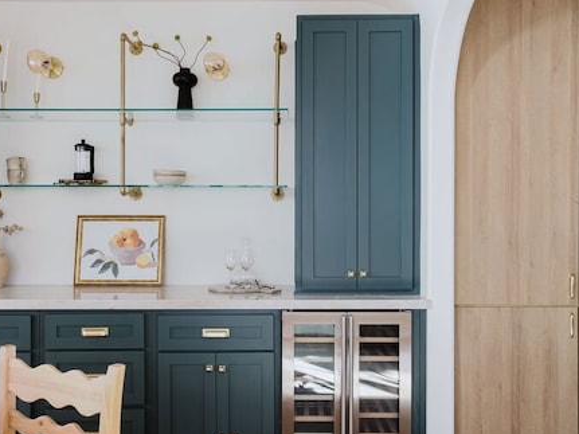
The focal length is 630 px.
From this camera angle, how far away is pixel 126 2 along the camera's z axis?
12.0 feet

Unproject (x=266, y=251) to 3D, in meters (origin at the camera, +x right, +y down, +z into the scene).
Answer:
(-0.13, 0.20, 3.67)

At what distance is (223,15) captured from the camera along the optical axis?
3661 mm

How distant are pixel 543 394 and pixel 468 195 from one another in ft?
3.49

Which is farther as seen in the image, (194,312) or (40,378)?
(194,312)

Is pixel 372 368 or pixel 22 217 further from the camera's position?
pixel 22 217

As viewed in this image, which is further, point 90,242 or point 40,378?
point 90,242

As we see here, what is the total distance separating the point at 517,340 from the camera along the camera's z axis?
3172mm

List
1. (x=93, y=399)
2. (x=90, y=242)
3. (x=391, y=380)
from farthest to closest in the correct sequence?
(x=90, y=242) > (x=391, y=380) > (x=93, y=399)

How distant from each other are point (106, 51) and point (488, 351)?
268 centimetres

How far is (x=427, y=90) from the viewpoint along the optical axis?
123 inches

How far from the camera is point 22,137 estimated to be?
3.68 metres

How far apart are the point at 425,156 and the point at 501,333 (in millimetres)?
971

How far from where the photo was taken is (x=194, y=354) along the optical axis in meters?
3.08

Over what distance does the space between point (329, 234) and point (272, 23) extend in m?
1.32

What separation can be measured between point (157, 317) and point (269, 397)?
666 millimetres

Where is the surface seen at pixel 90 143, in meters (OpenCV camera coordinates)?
(-1.16, -0.43, 3.68)

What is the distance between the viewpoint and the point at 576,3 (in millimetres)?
3164

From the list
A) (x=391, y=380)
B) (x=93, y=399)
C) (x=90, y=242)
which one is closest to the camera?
(x=93, y=399)

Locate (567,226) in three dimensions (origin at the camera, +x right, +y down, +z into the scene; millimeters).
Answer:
(1386, 47, 3157)

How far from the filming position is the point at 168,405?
3.08m

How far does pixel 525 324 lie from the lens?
10.4ft

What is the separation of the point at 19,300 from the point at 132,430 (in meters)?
0.83
